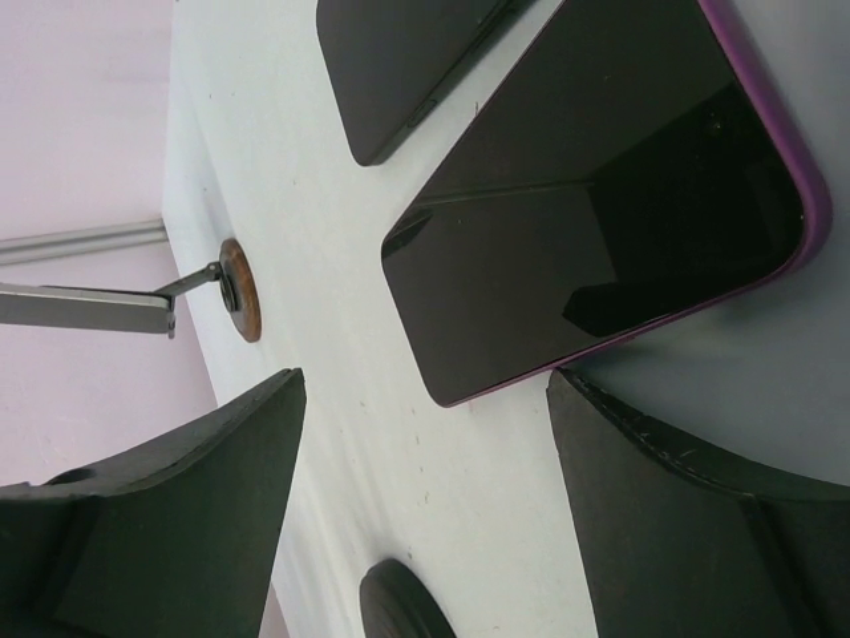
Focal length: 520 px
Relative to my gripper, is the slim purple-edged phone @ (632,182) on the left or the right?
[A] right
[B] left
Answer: [A]
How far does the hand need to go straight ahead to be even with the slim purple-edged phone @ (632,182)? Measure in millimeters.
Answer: 6 mm.
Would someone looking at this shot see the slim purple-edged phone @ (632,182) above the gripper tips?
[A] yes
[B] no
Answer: [A]
